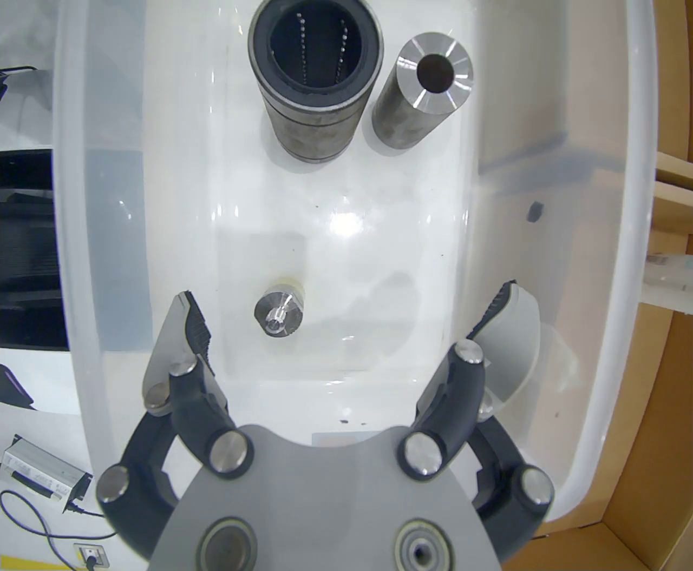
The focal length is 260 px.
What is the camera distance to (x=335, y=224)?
6.79 inches

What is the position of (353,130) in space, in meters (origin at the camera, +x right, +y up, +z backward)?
(0.007, 0.079, -0.136)

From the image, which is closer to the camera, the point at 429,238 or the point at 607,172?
the point at 607,172

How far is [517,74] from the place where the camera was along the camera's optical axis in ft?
0.438

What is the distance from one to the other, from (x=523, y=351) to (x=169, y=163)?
20.6 centimetres

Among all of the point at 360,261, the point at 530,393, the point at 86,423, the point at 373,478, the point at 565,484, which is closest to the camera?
the point at 373,478

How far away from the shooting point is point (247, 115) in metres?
0.157

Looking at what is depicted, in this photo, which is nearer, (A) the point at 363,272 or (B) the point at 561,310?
(B) the point at 561,310

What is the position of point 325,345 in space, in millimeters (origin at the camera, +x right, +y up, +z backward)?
(-10, -50, -186)

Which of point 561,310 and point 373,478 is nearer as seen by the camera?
point 373,478

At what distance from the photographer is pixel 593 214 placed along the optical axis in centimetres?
9.7

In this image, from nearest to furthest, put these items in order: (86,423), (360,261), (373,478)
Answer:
(373,478) → (86,423) → (360,261)

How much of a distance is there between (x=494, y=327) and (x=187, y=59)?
21.9 cm

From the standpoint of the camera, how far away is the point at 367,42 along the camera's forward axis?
93 mm

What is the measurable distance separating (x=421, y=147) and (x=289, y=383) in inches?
7.42

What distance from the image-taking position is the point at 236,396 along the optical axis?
18.7 cm

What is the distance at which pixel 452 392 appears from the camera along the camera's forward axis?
7.4 cm

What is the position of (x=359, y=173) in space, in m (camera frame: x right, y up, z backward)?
(0.013, 0.067, -0.169)

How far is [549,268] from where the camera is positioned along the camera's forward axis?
118 millimetres

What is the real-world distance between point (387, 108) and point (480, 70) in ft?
0.284

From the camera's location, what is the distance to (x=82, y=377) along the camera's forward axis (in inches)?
2.96

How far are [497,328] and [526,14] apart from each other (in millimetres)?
169

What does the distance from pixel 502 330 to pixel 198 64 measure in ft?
0.705
